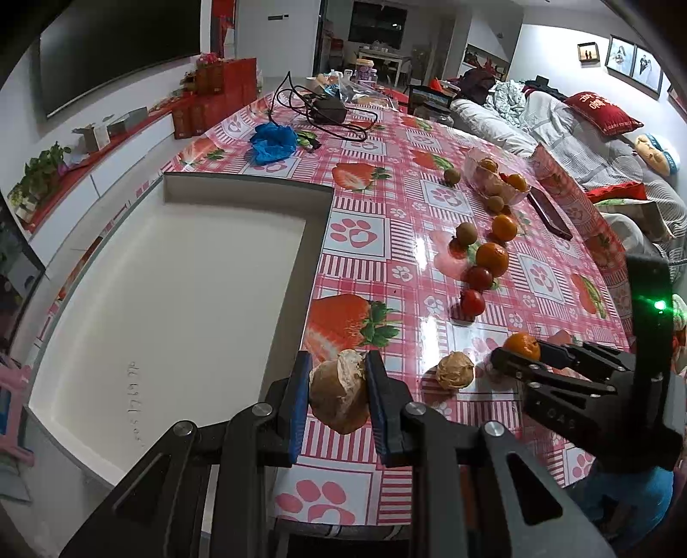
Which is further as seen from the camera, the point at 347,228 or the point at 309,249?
the point at 347,228

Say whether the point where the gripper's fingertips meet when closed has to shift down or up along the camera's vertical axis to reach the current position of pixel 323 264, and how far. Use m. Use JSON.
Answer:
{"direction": "up", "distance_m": 0.060}

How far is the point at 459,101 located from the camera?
1888mm

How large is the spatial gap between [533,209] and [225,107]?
2.48 m

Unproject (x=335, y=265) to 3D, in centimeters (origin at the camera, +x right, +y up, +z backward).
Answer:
(-0.1, 2.4, -23.4)

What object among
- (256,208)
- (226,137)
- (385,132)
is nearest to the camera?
(256,208)

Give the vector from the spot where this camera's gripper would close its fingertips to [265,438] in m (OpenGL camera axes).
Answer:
(-0.020, -0.007, 0.065)

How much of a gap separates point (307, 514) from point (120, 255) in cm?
26.9

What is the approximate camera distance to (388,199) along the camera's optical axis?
0.30 m

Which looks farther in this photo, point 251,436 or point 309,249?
point 309,249

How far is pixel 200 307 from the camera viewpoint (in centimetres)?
18.7

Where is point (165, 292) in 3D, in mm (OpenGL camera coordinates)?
(-146, 0, -190)

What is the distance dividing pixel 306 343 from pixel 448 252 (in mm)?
180

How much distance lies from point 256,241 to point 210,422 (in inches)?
6.43

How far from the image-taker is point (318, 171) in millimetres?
332

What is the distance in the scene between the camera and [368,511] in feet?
0.39

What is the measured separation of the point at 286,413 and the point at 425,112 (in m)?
1.05

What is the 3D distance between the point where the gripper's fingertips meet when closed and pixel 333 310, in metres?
0.08

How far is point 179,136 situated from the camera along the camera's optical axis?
1.62 m

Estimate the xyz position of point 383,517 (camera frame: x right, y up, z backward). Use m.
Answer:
(0.029, -0.139, -0.117)

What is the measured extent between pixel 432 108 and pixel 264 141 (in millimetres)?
751

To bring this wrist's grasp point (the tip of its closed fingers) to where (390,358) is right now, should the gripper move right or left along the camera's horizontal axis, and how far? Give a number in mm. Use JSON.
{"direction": "right", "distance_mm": 40}

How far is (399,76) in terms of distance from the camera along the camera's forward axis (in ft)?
13.09

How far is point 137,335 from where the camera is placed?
163mm

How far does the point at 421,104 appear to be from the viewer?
0.81 meters

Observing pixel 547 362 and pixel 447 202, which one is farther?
pixel 447 202

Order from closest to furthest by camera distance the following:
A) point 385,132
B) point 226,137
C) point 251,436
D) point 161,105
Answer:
point 251,436
point 226,137
point 385,132
point 161,105
